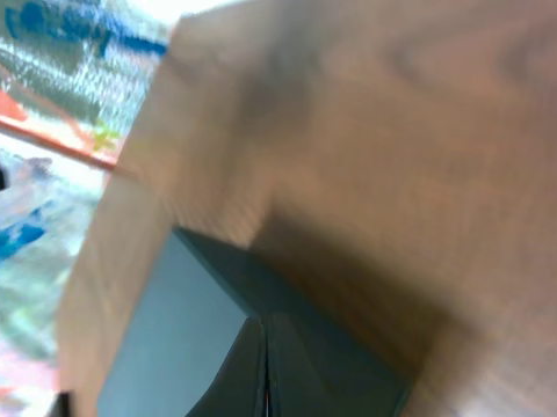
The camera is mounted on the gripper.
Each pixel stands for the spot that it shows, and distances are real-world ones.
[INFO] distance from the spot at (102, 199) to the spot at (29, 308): 34 cm
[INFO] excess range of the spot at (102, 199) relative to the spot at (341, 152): 59 cm
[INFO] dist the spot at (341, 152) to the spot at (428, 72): 9 cm
